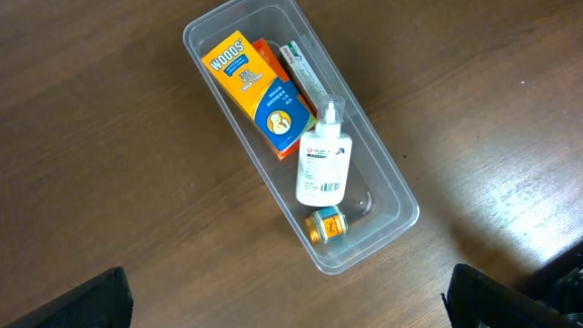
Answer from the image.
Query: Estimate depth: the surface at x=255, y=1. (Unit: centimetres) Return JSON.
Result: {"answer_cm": 38.4}
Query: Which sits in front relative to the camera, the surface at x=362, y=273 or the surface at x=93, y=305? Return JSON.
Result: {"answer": "surface at x=93, y=305"}
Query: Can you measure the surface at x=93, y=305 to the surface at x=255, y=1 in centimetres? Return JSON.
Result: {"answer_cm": 37.9}
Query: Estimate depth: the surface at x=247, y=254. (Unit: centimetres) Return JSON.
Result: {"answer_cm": 44.4}
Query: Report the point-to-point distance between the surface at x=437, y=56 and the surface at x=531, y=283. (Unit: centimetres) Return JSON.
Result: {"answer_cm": 35.9}
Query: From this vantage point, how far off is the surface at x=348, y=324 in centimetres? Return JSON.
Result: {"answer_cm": 44.6}
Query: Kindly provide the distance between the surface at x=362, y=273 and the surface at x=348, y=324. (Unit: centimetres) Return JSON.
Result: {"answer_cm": 7.1}
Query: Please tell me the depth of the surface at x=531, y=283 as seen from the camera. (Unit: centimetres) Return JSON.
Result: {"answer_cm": 46.8}
